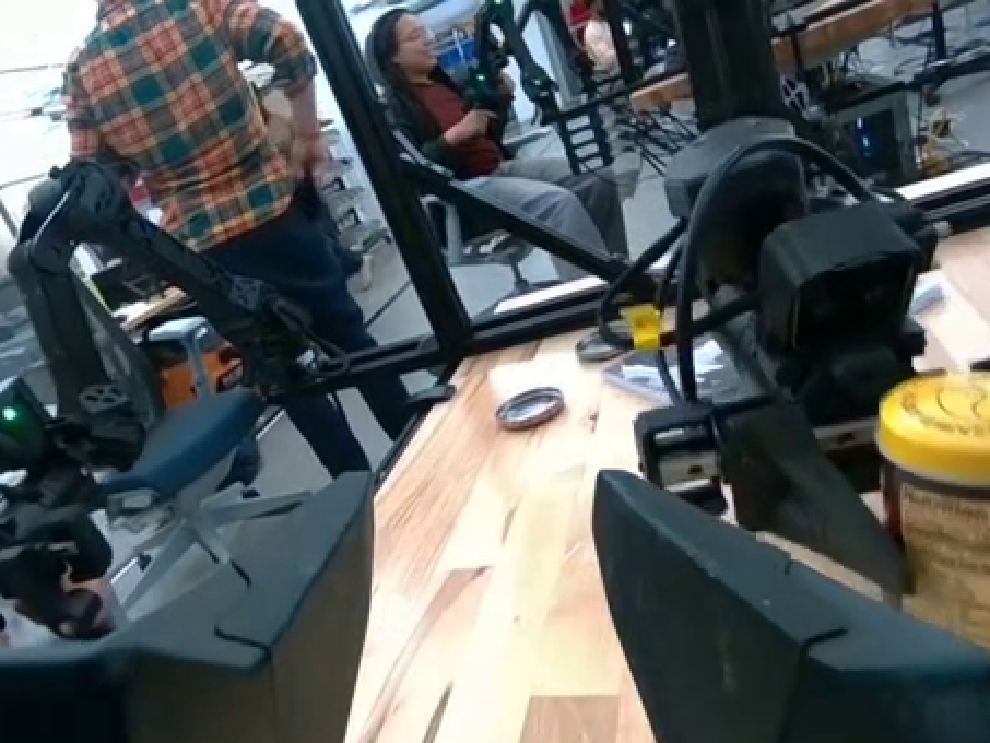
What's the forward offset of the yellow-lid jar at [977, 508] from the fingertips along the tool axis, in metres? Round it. Approximately 0.08 metres.
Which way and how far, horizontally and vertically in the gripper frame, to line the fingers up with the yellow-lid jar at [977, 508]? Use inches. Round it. It's 6 inches right and 2 inches down in the gripper's frame.
